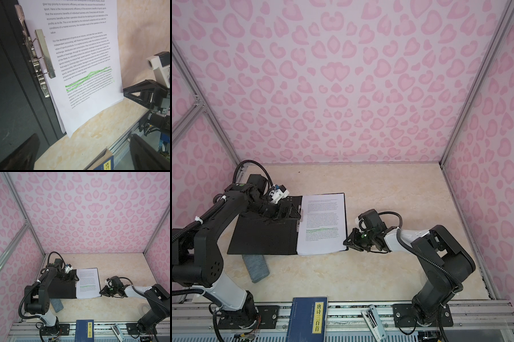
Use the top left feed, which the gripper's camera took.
[request] How much does the wrist need to advance for the fingertips to be even with the files at 84,58?
A. 0.265 m
B. 0.155 m
[reply] B.
[request] How should I move — left/right, up/down — so the gripper aims at the files at 84,58?
A. right 0.002 m, up 0.040 m
B. right 0.002 m, down 0.040 m
[reply] A.
